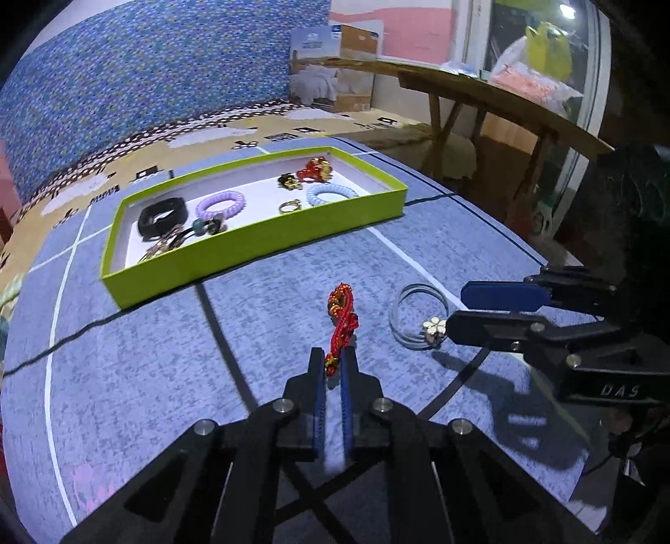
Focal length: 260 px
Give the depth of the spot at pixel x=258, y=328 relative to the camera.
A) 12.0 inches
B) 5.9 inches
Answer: B
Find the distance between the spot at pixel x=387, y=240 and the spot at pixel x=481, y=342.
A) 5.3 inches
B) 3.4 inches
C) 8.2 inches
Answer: A
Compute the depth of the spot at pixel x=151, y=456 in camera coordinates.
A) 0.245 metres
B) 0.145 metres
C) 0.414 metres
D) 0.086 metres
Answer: D
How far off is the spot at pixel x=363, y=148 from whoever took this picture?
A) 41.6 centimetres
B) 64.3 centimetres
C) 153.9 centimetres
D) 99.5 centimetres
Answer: A
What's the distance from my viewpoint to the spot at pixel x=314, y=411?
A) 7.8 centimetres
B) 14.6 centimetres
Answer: A
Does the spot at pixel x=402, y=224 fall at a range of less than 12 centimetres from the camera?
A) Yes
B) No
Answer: B
